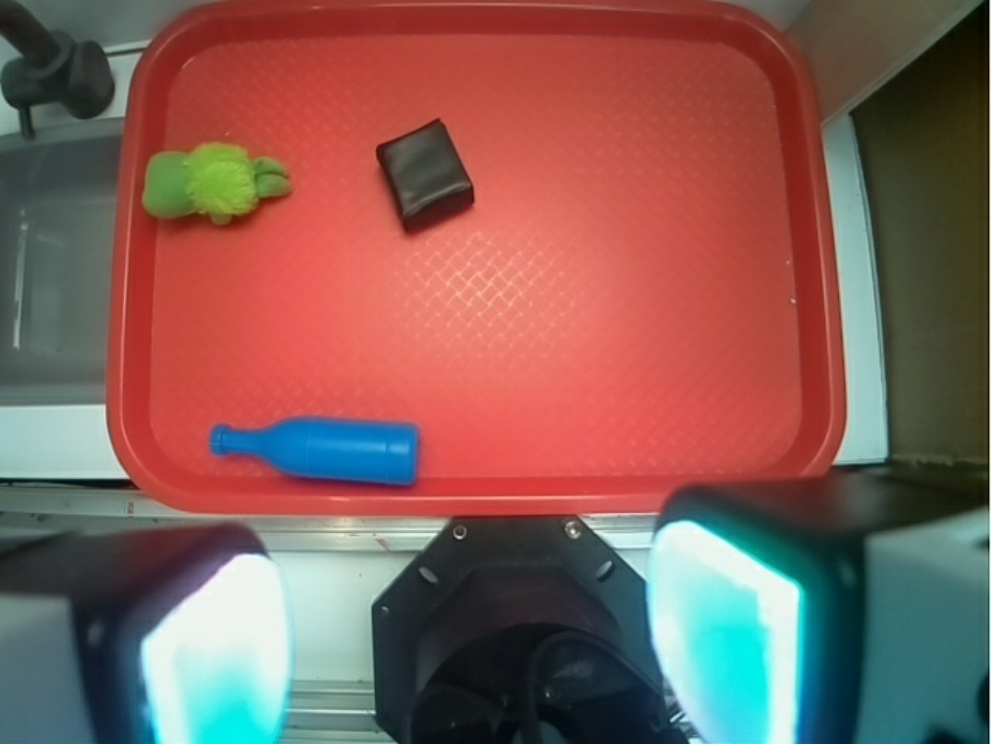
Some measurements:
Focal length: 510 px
1. What's the minimum gripper opening that fits around the black block?
Width-wise, the black block comes in at 4.0 cm.
2. How long is the blue bottle at its longest point?
A ruler laid along the blue bottle would read about 10.9 cm.
3. The blue bottle: how wide?
The blue bottle is roughly 3.1 cm across.
4. What is the true 3D distance from the black block at (426, 172) to the blue bottle at (319, 453)?
From the black block to the blue bottle it is 15.4 cm.
